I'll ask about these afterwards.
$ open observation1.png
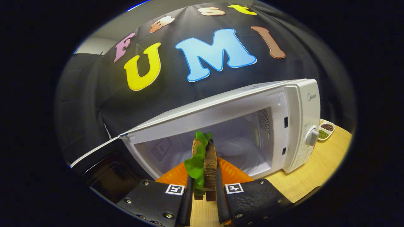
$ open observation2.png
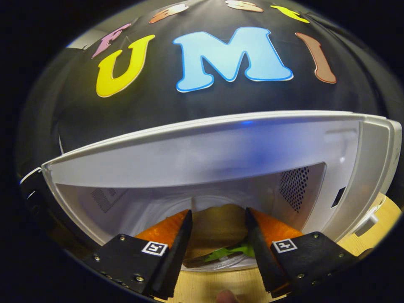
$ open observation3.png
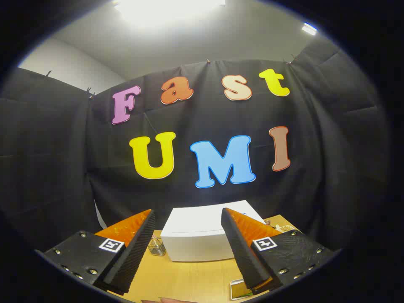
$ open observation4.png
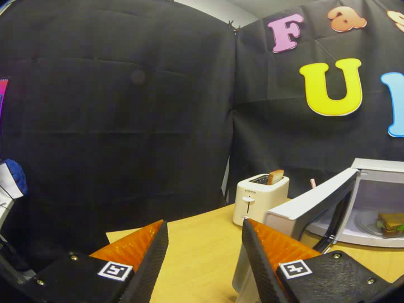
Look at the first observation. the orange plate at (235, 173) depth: 92 millimetres.
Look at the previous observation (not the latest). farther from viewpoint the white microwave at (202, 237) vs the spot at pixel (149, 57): The spot at pixel (149, 57).
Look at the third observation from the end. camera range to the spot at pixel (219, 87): 334 millimetres.
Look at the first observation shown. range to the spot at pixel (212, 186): 85 millimetres.
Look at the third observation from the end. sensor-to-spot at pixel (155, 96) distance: 371 millimetres.
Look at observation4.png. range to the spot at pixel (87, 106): 677 millimetres.
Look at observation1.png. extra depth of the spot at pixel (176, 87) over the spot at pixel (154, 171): 268 millimetres.
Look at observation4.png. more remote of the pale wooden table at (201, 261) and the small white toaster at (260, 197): The small white toaster.
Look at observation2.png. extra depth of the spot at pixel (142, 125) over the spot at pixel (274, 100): 87 millimetres.
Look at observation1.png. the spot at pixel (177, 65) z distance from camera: 425 millimetres.
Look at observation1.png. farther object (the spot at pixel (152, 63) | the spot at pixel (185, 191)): The spot at pixel (152, 63).
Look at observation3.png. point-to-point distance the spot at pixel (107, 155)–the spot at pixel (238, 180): 868 millimetres.
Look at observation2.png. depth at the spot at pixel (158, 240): 80 millimetres.
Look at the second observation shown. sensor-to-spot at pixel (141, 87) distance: 369 millimetres.
